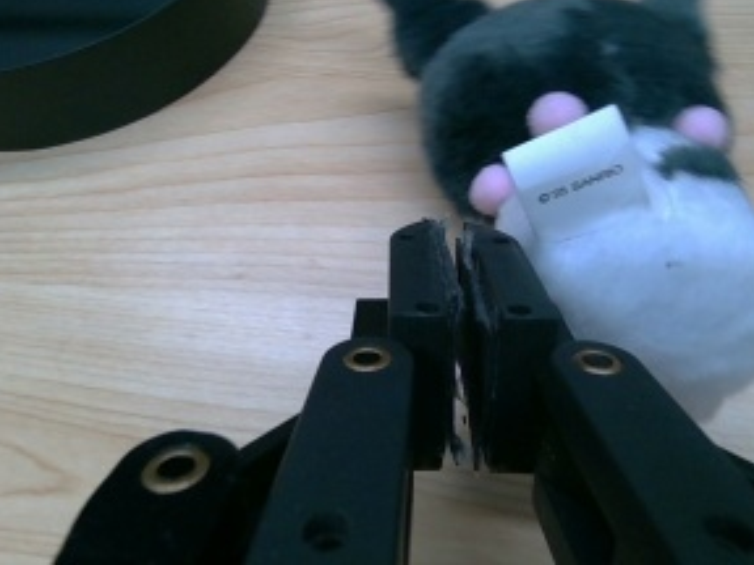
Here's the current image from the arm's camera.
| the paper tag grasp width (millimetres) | 17 |
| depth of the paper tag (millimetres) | 81 |
